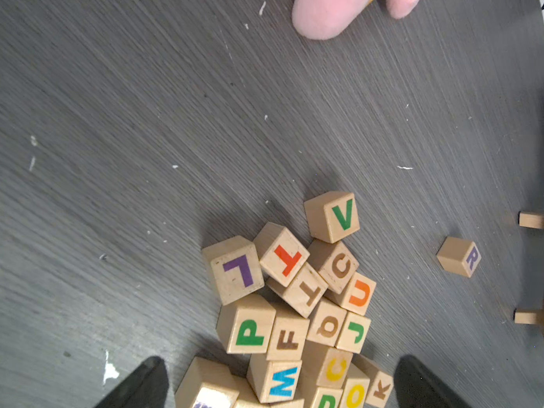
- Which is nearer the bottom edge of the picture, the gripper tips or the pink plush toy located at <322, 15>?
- The gripper tips.
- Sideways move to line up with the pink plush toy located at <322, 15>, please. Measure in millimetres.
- 32 millimetres to the right.
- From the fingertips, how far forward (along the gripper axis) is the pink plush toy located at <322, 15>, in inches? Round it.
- Approx. 6 inches.
